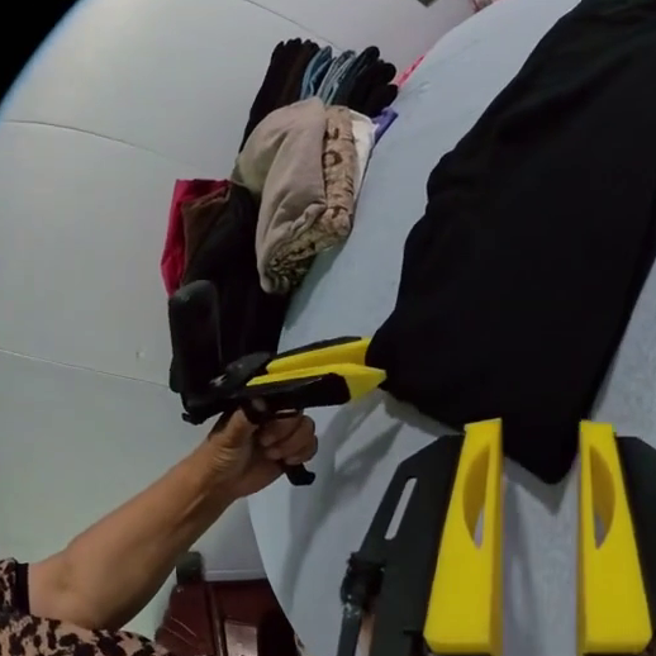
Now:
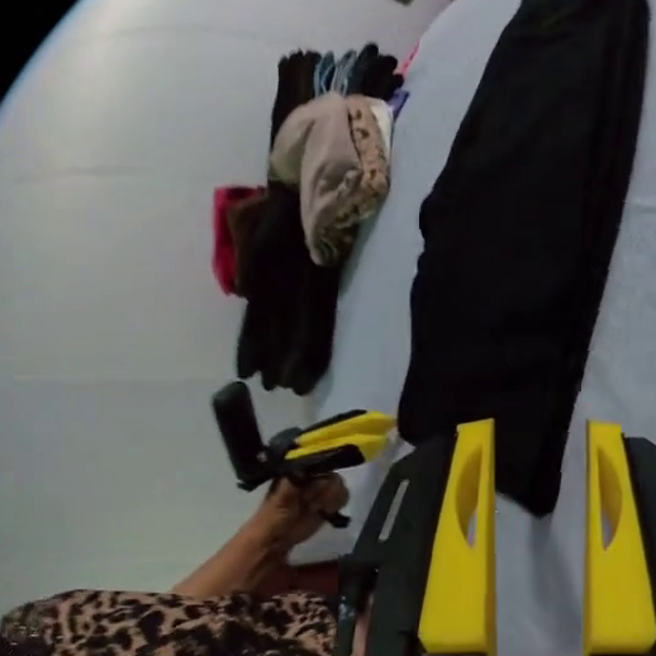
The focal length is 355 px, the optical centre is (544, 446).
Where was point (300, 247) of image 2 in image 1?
[252, 267]
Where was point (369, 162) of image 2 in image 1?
[334, 196]
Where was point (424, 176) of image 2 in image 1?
[389, 239]
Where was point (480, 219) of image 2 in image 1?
[437, 358]
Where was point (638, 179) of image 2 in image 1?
[629, 395]
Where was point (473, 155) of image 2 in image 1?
[442, 258]
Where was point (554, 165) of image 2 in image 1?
[533, 333]
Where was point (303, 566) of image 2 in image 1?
[221, 588]
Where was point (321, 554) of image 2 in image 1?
[240, 577]
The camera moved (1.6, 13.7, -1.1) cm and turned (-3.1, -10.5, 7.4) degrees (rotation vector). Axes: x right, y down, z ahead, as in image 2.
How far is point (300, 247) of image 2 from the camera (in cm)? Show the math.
Match in image 1: (252, 267)
Lens distortion: too large to triangulate
Depth by eye ≈ 65.1 cm
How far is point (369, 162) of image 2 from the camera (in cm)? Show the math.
Match in image 1: (334, 196)
Lens distortion: too large to triangulate
Depth by eye ≈ 50.6 cm
